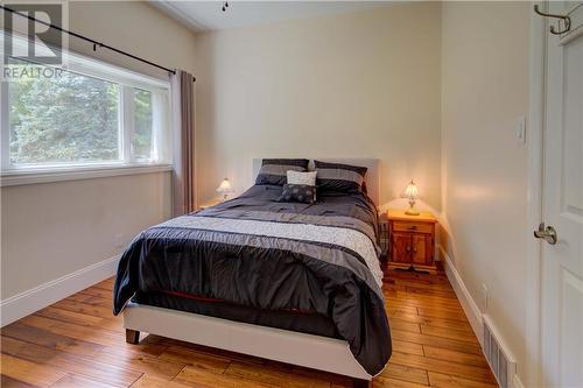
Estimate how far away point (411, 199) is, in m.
3.115
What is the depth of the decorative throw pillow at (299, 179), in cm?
305.7
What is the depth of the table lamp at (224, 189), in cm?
372.9
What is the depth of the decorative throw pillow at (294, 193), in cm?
284.6
